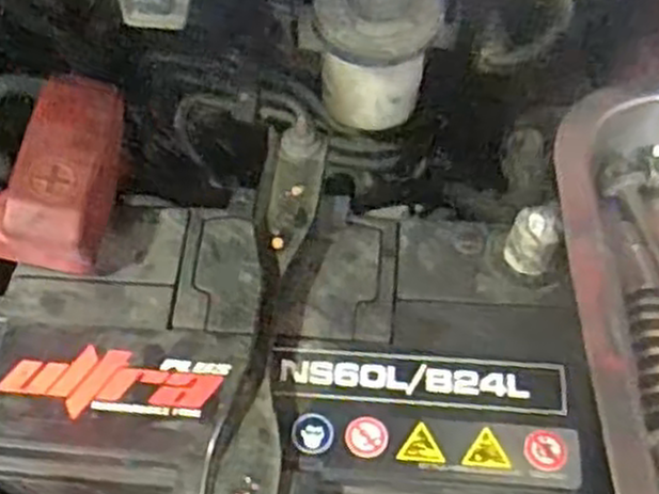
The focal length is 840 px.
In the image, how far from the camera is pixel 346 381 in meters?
0.31

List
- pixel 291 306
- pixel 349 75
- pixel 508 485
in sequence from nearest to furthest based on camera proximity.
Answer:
pixel 508 485 < pixel 291 306 < pixel 349 75

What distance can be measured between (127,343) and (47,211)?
5.8cm

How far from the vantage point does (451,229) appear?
1.148 feet

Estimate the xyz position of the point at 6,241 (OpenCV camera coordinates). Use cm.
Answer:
(-12.3, -0.2, 31.2)

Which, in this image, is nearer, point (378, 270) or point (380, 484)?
point (380, 484)

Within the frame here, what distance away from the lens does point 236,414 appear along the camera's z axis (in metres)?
0.30

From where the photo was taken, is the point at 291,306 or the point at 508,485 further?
the point at 291,306

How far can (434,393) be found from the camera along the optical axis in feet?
1.01

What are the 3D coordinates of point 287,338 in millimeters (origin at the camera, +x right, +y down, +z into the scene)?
(-16, 35, 317)

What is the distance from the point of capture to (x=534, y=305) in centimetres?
32.7

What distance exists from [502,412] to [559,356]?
0.03 m

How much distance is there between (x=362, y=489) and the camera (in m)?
0.30

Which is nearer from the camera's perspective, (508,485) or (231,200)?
(508,485)

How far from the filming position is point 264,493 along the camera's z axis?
0.935 feet

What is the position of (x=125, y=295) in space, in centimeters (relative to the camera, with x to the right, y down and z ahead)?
(-8.2, 2.0, 33.1)

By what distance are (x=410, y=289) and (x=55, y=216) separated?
0.14 metres

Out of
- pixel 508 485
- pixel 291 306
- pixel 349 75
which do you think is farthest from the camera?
pixel 349 75

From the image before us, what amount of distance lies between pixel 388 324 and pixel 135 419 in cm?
10.2

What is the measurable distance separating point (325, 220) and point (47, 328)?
120mm

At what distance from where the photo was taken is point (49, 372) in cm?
31.1

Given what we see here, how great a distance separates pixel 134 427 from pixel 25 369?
0.05m

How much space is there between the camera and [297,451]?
0.30m
